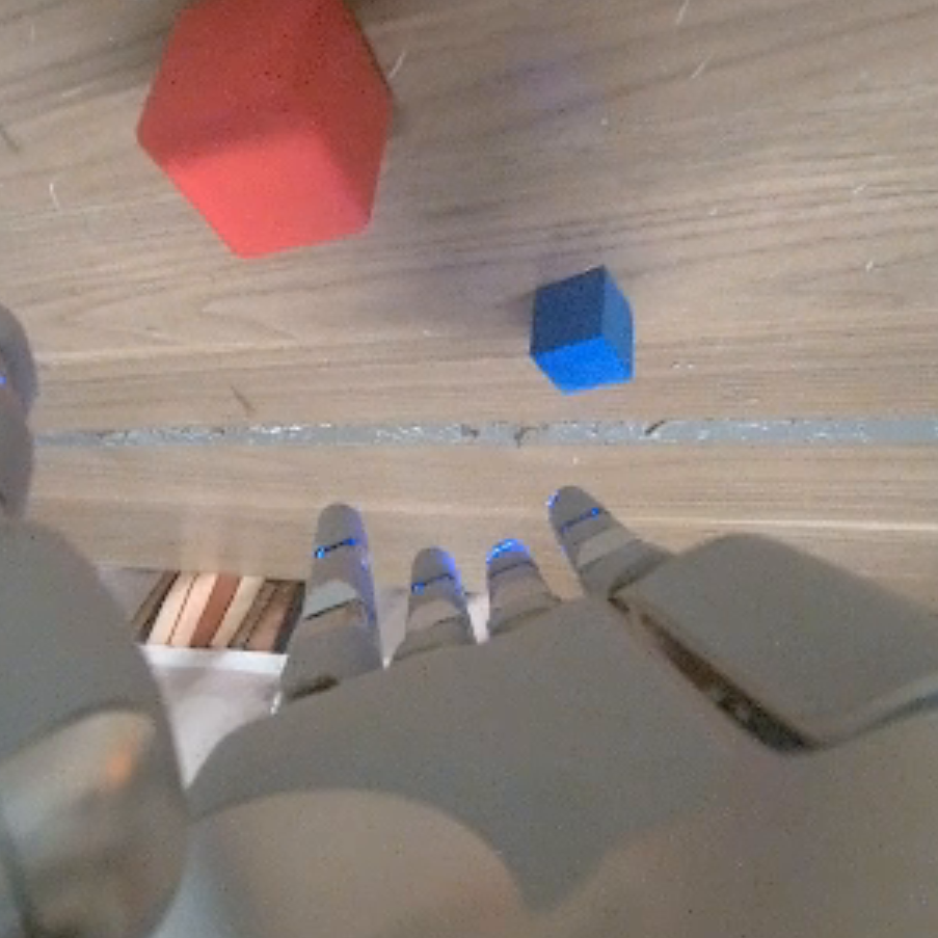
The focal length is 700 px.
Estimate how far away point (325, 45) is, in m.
0.148
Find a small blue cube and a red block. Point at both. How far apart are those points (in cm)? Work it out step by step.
Small blue cube: pixel (584, 328), depth ≈ 21.5 cm
Red block: pixel (266, 101), depth ≈ 13.7 cm
Difference across the image ≈ 8.8 cm
Depth difference = 21.5 − 13.7 = 7.8 cm
Total distance = √(difference across the image² + depth difference²) = √(8.8² + 7.8²) = 11.8 cm
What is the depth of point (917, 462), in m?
0.289
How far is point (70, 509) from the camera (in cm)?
55.0
